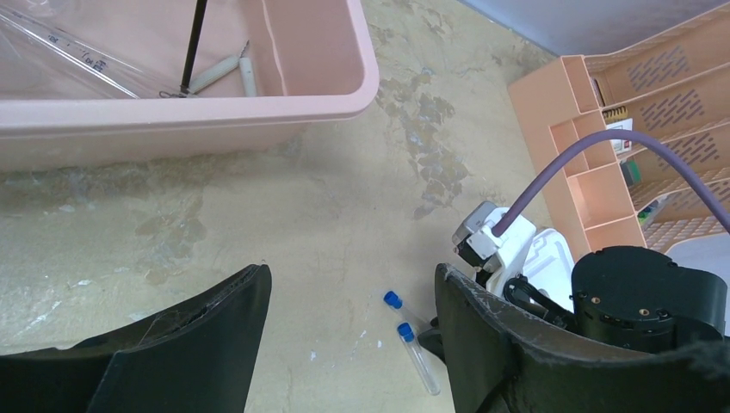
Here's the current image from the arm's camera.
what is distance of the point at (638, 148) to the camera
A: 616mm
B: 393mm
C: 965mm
A
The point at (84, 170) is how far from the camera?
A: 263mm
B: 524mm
A
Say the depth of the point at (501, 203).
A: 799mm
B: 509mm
B
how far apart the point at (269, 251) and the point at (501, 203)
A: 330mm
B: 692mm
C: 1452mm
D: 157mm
A
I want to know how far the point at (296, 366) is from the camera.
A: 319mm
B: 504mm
A
